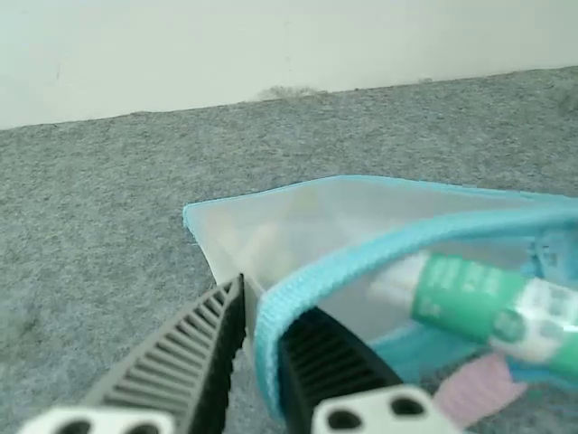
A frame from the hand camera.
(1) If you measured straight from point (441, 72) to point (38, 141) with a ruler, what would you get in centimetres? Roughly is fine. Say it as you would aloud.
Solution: Forty-three centimetres.
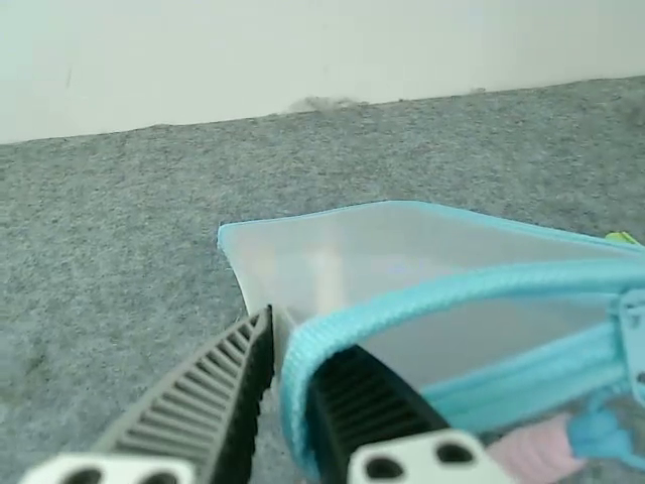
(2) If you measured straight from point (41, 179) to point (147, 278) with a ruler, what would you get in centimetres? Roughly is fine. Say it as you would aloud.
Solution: Seventeen centimetres.
